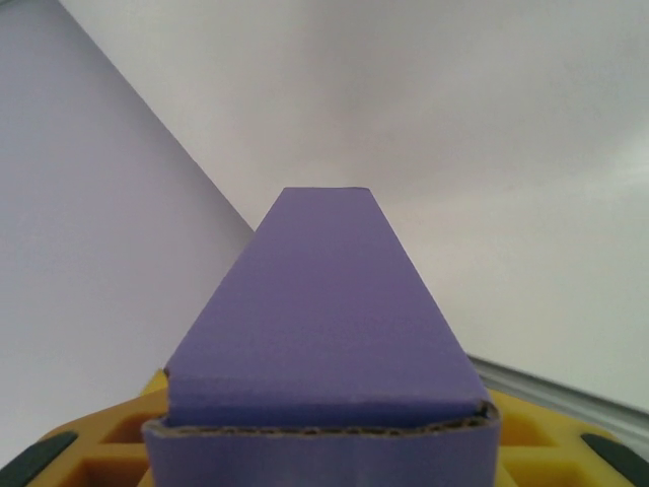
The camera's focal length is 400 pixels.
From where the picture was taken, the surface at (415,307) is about seven centimetres away.
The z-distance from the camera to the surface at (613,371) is twenty-eight centimetres.
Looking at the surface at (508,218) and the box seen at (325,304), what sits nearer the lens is the box seen at (325,304).
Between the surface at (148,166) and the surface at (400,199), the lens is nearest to the surface at (400,199).
